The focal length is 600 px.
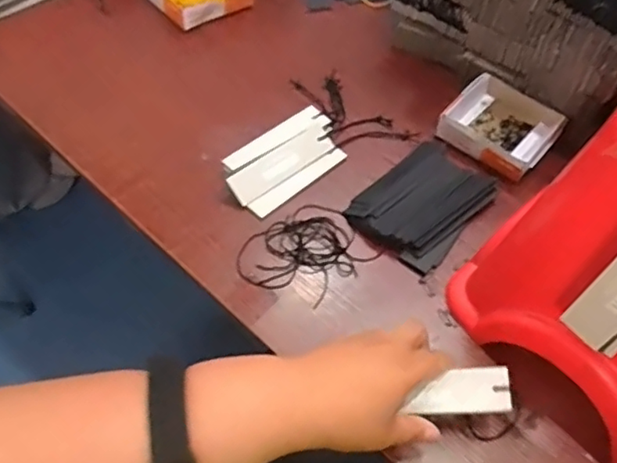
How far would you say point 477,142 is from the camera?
659mm

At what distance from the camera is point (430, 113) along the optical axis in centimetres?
72.1

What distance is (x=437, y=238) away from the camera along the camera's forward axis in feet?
1.902

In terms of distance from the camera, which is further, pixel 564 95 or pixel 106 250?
pixel 106 250

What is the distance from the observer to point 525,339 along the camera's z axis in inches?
19.31

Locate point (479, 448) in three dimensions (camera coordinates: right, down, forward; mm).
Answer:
(137, 174, 468)

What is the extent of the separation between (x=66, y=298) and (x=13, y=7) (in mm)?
745

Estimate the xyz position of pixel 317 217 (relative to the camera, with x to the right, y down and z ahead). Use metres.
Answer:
(0.009, -0.014, 0.602)

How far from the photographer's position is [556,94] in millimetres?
659

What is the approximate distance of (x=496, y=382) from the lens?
45.8cm

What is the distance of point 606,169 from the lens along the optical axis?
0.392 metres

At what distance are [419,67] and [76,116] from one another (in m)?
0.433

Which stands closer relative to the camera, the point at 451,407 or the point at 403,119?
the point at 451,407

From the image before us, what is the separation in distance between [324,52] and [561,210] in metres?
0.435

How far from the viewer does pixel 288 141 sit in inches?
25.13

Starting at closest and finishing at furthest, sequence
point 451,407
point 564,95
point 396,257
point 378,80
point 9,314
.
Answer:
point 451,407 < point 396,257 < point 564,95 < point 378,80 < point 9,314

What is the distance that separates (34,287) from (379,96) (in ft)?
3.214

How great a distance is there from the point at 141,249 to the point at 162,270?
7.7cm

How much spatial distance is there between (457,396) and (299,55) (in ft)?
1.609

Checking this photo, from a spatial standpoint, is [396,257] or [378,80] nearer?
[396,257]

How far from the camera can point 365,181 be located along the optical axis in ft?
2.101

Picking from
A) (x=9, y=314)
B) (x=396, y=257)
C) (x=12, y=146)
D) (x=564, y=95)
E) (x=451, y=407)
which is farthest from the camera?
(x=9, y=314)

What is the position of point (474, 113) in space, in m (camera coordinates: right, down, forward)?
(0.195, -0.139, 0.702)
